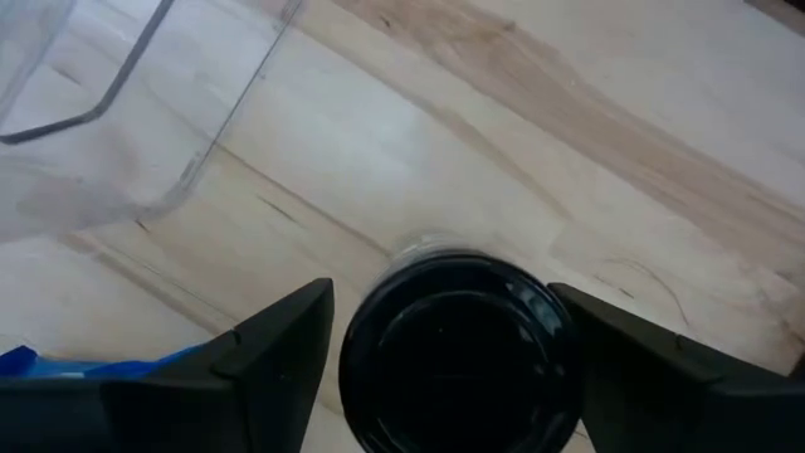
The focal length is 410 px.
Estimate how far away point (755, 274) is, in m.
0.173
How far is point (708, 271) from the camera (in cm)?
17.3
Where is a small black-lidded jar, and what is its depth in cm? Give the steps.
Pixel: (459, 366)
Endpoints: (342, 350), (579, 350)
Size in the image = 579 - 342 = 237 px
Physical size ≈ 4.6 cm
Distance from the camera = focal length × physical size / size in the image = 410 × 4.6 / 237 = 8.0 cm
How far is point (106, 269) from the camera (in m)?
0.182
